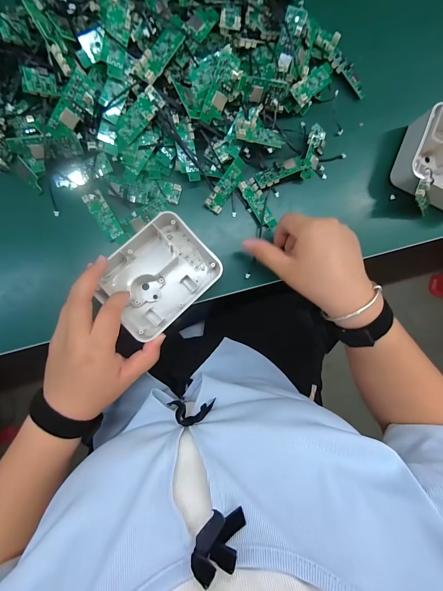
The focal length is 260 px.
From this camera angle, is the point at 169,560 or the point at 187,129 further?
the point at 187,129

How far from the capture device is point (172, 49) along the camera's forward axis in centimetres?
27.6

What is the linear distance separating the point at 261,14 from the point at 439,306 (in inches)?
52.57

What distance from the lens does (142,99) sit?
286 millimetres

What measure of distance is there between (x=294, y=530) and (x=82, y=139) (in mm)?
411

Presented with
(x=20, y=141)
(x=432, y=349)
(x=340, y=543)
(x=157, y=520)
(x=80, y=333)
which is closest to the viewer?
(x=340, y=543)

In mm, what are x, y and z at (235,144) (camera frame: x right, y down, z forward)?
(17, -184, 322)

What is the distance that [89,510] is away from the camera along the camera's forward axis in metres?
0.198

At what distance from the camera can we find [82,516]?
0.196 metres

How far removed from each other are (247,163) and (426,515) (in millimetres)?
379

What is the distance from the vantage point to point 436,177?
37.7 centimetres

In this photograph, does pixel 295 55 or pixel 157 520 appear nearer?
pixel 157 520

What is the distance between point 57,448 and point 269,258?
308 millimetres

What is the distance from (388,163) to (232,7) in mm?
274

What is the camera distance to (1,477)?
0.270m

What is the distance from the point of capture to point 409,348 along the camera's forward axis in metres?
0.291

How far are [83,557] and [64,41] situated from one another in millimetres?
445

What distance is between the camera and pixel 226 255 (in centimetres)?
35.0

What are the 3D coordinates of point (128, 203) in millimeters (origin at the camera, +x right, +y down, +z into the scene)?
(-114, -112, 322)

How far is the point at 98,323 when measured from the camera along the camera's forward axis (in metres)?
0.259

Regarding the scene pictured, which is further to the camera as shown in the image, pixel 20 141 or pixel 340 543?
pixel 20 141

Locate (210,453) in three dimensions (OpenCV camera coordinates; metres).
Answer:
(-0.009, 0.130, 0.218)

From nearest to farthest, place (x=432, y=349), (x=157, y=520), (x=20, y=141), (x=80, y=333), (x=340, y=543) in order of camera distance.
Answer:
(x=340, y=543) < (x=157, y=520) < (x=80, y=333) < (x=20, y=141) < (x=432, y=349)
